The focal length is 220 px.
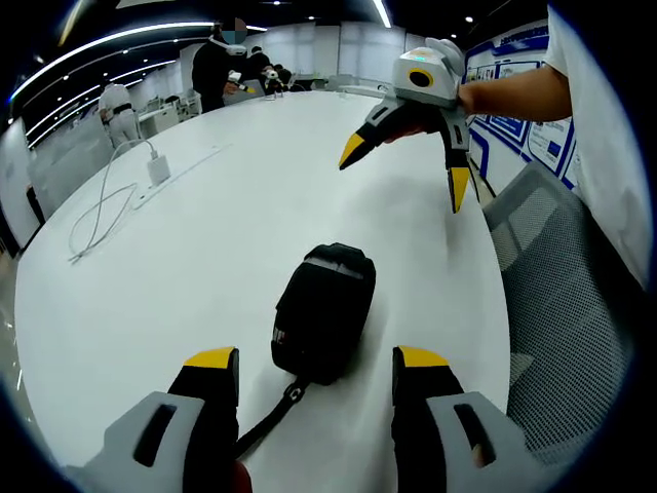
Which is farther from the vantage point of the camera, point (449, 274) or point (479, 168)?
point (479, 168)

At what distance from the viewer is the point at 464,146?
180 mm

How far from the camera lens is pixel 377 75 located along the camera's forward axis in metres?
3.702

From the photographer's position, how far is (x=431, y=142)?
58.8cm

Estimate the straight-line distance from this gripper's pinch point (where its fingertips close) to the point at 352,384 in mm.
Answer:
53

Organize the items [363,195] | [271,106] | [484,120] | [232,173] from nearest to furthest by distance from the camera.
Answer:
[363,195] → [232,173] → [271,106] → [484,120]

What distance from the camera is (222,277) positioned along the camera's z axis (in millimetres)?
201

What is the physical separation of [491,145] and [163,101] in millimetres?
6057

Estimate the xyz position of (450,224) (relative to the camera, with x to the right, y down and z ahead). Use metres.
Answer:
(0.190, -0.039, 0.282)

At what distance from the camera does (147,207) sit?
0.922 ft

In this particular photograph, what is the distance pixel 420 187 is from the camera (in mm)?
349

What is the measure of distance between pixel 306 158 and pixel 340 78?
411.3cm

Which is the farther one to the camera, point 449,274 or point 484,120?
point 484,120

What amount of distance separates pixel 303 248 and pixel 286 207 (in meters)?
0.076

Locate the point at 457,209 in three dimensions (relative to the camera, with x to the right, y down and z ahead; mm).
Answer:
(144, -44, 197)

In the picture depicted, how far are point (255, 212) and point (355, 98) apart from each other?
1.422m

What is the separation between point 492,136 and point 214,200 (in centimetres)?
334.1

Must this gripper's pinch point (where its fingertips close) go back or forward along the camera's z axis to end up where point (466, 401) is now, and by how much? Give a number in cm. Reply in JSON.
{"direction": "back", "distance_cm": 6.4}

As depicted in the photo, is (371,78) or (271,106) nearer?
(271,106)

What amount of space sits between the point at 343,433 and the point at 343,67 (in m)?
5.875

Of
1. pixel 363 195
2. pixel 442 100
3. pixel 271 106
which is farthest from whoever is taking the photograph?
pixel 271 106

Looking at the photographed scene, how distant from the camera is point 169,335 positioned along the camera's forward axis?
0.152m

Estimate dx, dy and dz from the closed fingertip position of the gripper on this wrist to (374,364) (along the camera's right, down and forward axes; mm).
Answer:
(38, 31, 36)

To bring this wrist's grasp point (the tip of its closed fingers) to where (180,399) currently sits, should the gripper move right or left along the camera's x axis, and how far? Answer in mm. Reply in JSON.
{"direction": "left", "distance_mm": 55}

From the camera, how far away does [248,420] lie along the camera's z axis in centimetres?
11.5

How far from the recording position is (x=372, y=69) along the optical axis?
11.940ft

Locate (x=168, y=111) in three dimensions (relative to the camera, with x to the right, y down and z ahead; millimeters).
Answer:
(-2093, -1897, 1950)
